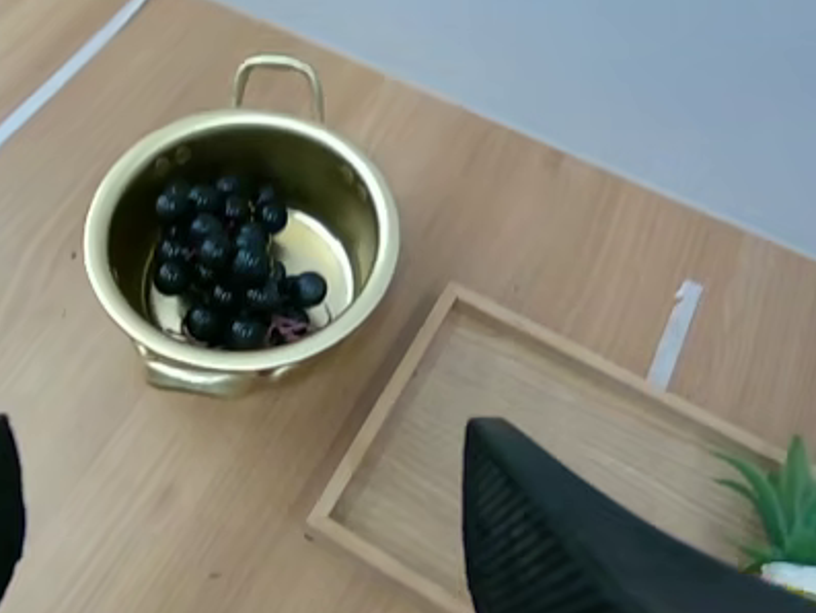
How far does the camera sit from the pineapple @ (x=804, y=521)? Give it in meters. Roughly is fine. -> About 0.35 m
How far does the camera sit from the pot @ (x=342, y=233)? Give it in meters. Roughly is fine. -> About 0.43 m
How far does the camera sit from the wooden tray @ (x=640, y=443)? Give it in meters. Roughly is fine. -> About 0.41 m
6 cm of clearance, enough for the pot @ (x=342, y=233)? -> Nope
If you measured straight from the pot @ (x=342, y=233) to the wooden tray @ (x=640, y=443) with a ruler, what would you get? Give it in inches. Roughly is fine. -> About 7 in
